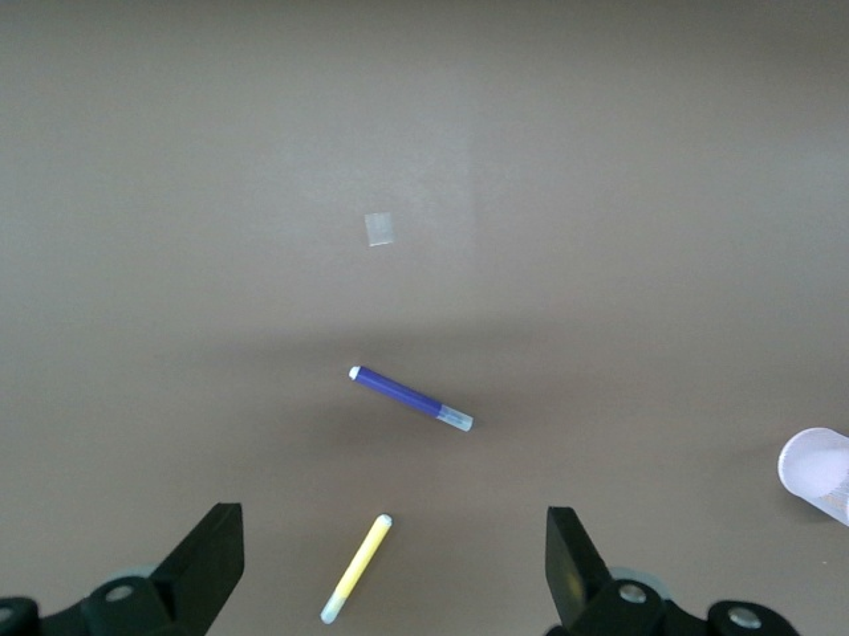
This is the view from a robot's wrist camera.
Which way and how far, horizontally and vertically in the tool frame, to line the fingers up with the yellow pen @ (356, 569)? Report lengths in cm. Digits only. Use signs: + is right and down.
-6.6, 22.5
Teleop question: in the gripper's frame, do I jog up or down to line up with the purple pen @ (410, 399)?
down
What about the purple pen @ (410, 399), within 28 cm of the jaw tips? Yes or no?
No
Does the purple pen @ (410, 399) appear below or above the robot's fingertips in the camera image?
Above
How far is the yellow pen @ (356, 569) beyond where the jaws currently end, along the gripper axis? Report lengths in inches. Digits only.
13.7
